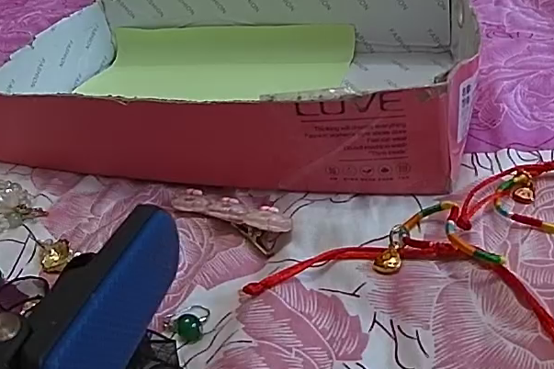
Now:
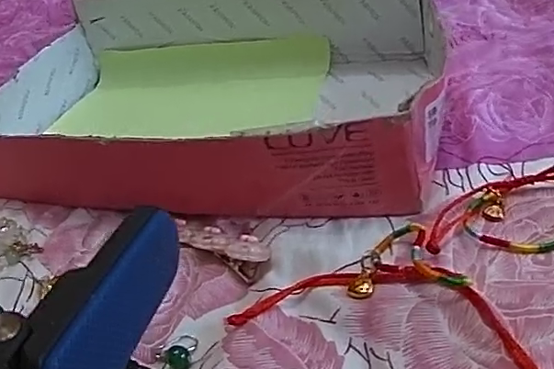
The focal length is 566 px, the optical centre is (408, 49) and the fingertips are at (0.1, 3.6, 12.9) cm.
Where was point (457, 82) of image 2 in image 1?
[485, 74]
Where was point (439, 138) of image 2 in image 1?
[469, 121]
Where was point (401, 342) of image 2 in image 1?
[430, 321]
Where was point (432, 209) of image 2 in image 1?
[461, 189]
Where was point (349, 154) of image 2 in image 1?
[381, 125]
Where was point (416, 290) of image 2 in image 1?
[446, 269]
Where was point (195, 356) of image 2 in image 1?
[207, 327]
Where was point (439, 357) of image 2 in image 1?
[470, 337]
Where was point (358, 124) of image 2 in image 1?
[393, 93]
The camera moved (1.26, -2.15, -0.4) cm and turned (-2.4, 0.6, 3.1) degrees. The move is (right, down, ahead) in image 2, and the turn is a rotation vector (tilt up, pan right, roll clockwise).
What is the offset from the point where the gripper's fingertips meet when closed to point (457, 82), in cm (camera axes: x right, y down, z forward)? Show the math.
Same point in image 1: (485, 74)
Lens distortion: small
With the camera's turn undone = (485, 74) rotated by (2.4, -0.6, -3.1) degrees = (480, 46)
Shift in y = 46 - 82 = -36 px
Pixels from centre = 46 - 49 = -3 px
Depth = (focal length * move down - pixels from centre * move ahead) / shift = (566 * (-2.15) - (-3) * (-0.4)) / (-36) = (-1216.9 - 1.2) / (-36) = -1218.1 / (-36) = 33.8 cm
Right of the camera = (x - centre x) * depth / focal length = (457 - 408) * 33.8 / 566 = 2.9 cm
Down from the camera = (y - centre y) * depth / focal length = (82 - 49) * 33.8 / 566 = 2.0 cm
Offset = (right, down, depth) - fingertips = (2.9, 2.0, 33.8) - (0.1, 3.6, 12.9) = (2.8, -1.6, 20.9) cm
Between the fingers? no
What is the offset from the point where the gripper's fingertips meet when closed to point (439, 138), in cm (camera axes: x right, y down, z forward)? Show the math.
Same point in image 1: (469, 121)
Lens distortion: small
With the camera's turn undone = (469, 121) rotated by (2.4, -0.6, -3.1) degrees = (466, 94)
Shift in y = 94 - 138 = -44 px
Pixels from centre = 94 - 49 = 45 px
Depth = (focal length * move down - pixels from centre * move ahead) / shift = (566 * (-2.15) - 45 * (-0.4)) / (-44) = (-1216.9 - (-18)) / (-44) = -1198.9 / (-44) = 27.2 cm
Right of the camera = (x - centre x) * depth / focal length = (439 - 408) * 27.2 / 566 = 1.5 cm
Down from the camera = (y - centre y) * depth / focal length = (138 - 49) * 27.2 / 566 = 4.3 cm
Offset = (right, down, depth) - fingertips = (1.5, 4.3, 27.2) - (0.1, 3.6, 12.9) = (1.4, 0.7, 14.3) cm
Between the fingers? no
